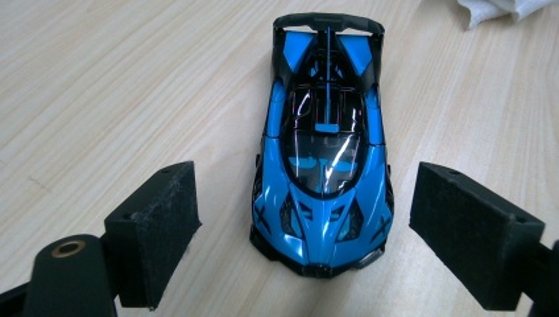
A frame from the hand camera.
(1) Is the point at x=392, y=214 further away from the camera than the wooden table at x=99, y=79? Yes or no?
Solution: no
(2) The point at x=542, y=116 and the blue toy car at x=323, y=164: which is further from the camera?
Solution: the point at x=542, y=116
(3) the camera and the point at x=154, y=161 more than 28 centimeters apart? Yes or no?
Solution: no
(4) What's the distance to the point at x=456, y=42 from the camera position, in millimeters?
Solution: approximately 213 millimeters
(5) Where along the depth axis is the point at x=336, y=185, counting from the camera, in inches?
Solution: approximately 5.4 inches
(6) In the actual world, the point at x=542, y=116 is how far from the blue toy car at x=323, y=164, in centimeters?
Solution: approximately 15.5 centimeters
